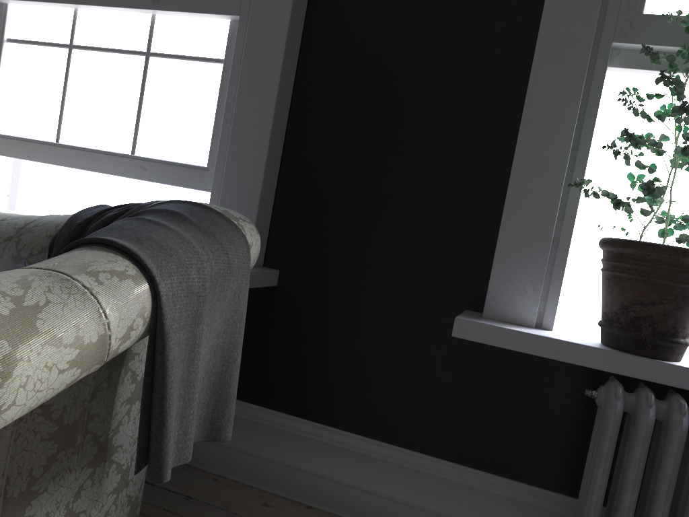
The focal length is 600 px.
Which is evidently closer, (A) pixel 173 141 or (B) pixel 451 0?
(B) pixel 451 0

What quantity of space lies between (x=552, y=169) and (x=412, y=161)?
53 centimetres

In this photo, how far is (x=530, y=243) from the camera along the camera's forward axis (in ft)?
6.73

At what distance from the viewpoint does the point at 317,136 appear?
2.43 m

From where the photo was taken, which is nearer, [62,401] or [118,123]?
[62,401]

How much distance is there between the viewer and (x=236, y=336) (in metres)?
1.45

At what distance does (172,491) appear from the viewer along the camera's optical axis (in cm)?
235

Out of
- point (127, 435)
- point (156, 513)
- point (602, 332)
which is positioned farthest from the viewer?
point (156, 513)

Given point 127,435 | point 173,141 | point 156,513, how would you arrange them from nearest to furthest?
point 127,435
point 156,513
point 173,141

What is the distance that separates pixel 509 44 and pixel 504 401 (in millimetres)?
1321

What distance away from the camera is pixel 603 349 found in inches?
72.5

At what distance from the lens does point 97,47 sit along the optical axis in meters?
2.72

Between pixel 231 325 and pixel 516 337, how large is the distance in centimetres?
96

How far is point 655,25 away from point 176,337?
5.94 ft

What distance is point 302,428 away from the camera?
2.45 metres

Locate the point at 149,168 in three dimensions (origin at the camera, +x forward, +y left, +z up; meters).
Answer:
(2.62, 0.86, 0.45)

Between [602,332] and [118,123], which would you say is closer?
[602,332]

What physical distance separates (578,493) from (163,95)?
2.32m

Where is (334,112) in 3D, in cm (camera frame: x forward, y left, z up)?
(241, 4, 64)

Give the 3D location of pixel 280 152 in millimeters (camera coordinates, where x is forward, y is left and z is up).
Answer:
(2458, 265, 486)

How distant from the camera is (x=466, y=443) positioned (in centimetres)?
227

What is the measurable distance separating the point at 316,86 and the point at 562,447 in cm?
168

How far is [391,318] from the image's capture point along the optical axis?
2350 mm
